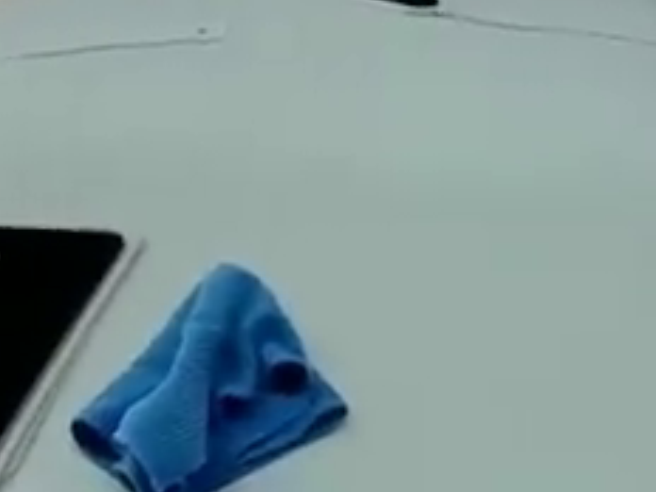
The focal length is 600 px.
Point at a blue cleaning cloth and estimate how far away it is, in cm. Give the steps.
Pixel: (224, 394)
Edges: (84, 454), (294, 337)
Apparent span = √((294 - 84)² + (454 - 337)²) = 240 px
Real span ≈ 8.9 cm
Distance from the camera = focal length · real span / apparent span = 600 · 8.9 / 240 = 22.2 cm
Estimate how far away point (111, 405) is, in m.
0.201
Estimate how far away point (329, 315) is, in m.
0.248
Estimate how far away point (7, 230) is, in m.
0.322
